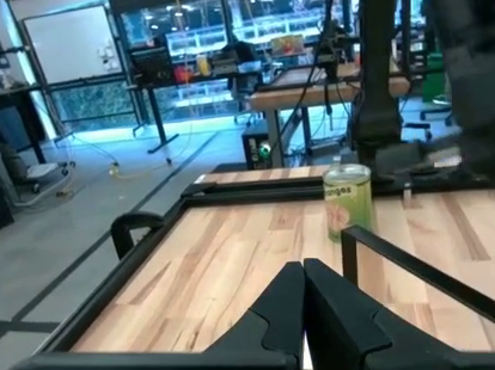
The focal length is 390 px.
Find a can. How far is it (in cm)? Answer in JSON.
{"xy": [347, 177], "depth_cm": 54.3}
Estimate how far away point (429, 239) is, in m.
0.547
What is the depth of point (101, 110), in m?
5.122
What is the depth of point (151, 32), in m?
4.658
